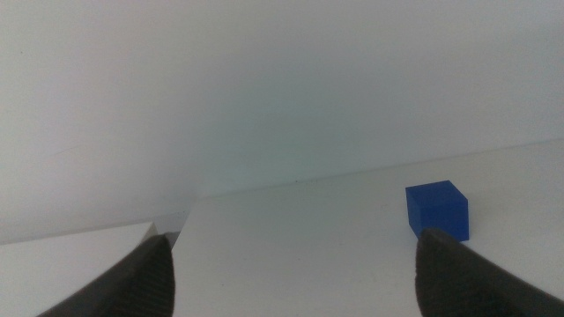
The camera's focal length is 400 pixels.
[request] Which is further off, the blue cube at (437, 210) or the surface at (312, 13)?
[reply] the surface at (312, 13)
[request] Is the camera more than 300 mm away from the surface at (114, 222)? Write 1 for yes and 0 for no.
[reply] 1
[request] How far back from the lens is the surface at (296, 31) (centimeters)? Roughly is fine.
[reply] 58 cm
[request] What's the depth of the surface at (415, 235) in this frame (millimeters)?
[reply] 467 mm
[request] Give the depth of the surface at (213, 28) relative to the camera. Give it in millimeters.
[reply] 583 mm
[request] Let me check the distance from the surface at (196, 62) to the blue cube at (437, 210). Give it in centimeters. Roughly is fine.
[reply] 40 cm
